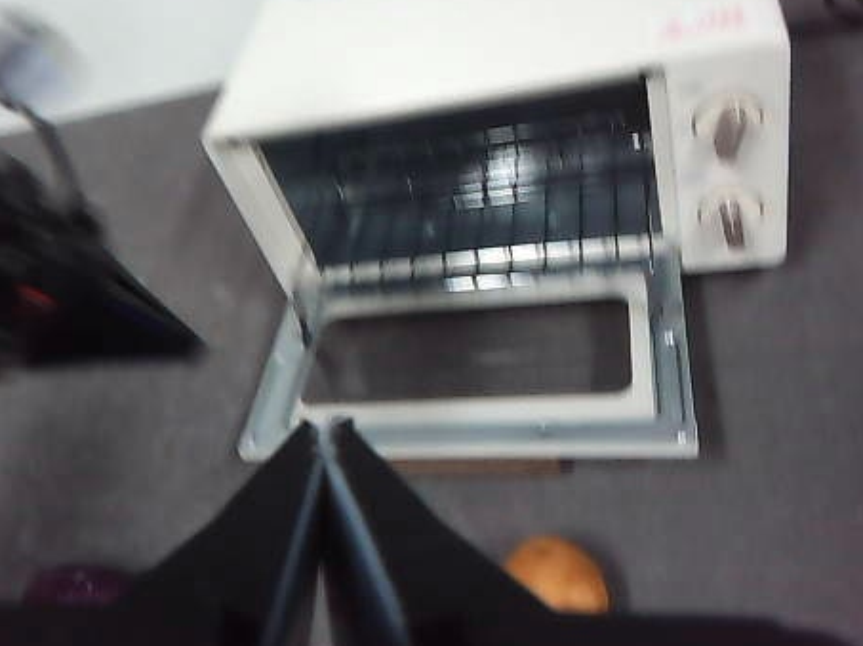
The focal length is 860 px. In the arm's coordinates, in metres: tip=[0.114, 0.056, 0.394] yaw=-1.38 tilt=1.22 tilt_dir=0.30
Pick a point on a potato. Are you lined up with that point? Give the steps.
Potato: pixel (559, 574)
Going straight down, the gripper lands: below the image
Error right in the image ≈ 0.027 m
Error up in the image ≈ 0.149 m
Image right, in the arm's axes = (cos(yaw), sin(yaw)) = (cos(-1.38), sin(-1.38)) = (0.190, -0.982)
Image up, in the arm's axes = (-sin(yaw), cos(yaw)) = (0.982, 0.190)
Move = error right × image right + error up × image up = 0.027 × (0.190, -0.982) + 0.149 × (0.982, 0.190) = (0.151, 0.002) m
New position = tip + move = (0.114, 0.056) + (0.151, 0.002) = (0.265, 0.058) m
Distance to move = √(0.151² + 0.002²) = 0.151 m
Lined up (within 0.02 m)? 0.151 ≥ 0.02, so no
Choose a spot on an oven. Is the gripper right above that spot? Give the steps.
Oven: pixel (526, 84)
Going straight down, the gripper lands: below the image
Error right in the image ≈ 0.067 m
Error up in the image ≈ 0.362 m
Image right, in the arm's axes = (cos(yaw), sin(yaw)) = (cos(-1.38), sin(-1.38)) = (0.190, -0.982)
Image up, in the arm's axes = (-sin(yaw), cos(yaw)) = (0.982, 0.190)
Move = error right × image right + error up × image up = 0.067 × (0.190, -0.982) + 0.362 × (0.982, 0.190) = (0.368, 0.003) m
New position = tip + move = (0.114, 0.056) + (0.368, 0.003) = (0.482, 0.059) m
Distance to move = √(0.368² + 0.003²) = 0.368 m
Lined up (within 0.02 m)? 0.368 ≥ 0.02, so no
